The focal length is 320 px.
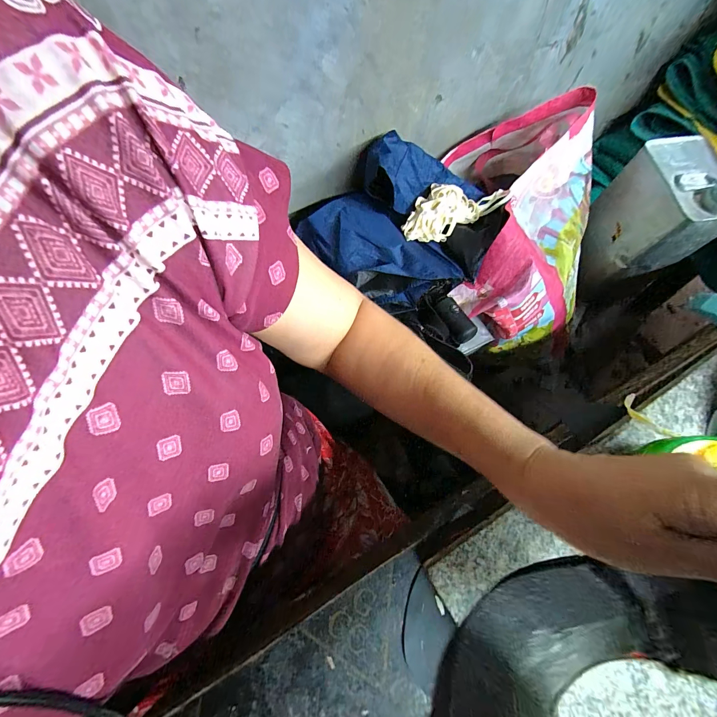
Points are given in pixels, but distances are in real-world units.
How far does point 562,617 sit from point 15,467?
29.2 cm

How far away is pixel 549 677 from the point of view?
18.9 cm

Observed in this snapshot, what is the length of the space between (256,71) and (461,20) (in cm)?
26.3

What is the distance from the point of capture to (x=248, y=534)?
0.270 m

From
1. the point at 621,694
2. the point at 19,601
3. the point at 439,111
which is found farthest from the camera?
the point at 439,111

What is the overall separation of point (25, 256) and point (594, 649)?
0.344 m

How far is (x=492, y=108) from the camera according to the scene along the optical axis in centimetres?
52.0

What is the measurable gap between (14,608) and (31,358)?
11.5 centimetres

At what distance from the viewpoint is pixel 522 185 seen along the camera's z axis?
0.481 meters

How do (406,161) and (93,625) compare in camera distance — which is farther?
(406,161)

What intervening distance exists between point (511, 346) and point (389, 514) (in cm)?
31.9

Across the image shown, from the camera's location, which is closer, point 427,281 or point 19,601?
point 19,601

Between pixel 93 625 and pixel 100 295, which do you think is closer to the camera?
pixel 100 295

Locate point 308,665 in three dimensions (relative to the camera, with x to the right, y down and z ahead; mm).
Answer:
(-39, 238, 249)

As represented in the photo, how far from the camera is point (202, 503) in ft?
0.707

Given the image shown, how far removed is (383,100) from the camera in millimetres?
417

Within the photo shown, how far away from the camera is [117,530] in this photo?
166 mm

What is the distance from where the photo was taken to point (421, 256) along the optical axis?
0.435 meters

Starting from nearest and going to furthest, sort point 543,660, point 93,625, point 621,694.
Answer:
point 93,625 < point 543,660 < point 621,694

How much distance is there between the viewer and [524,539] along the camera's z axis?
0.869ft

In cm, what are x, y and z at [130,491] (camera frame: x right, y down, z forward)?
(-11.9, 7.0, 16.8)

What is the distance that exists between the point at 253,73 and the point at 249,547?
461 mm

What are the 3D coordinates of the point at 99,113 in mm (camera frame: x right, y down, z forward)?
(-94, -89, 117)
